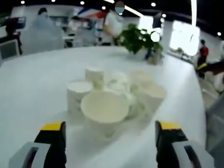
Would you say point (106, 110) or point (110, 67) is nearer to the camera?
point (106, 110)

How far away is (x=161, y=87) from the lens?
220 millimetres

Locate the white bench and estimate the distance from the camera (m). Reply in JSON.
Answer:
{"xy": [23, 100], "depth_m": 0.209}

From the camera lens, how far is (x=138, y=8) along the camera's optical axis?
3838mm

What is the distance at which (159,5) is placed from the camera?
10.115ft

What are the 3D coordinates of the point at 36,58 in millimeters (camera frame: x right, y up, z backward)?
(-564, 186, -567)

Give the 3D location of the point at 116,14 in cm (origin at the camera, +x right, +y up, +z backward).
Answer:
(8.1, 111.0, -130.7)

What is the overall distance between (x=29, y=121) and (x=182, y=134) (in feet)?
0.930

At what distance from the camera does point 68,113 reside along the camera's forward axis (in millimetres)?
219

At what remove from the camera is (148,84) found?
0.236 m

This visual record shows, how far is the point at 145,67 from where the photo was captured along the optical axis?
0.645 metres

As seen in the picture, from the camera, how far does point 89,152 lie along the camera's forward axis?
0.146 m

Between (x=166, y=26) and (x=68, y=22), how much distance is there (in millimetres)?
4951

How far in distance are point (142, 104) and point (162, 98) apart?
0.045 m

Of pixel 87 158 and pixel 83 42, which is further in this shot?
pixel 83 42

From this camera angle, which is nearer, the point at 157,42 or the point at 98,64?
the point at 98,64

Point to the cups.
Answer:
(109, 93)

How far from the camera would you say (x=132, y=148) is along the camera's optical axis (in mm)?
164

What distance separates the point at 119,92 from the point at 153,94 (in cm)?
7.7
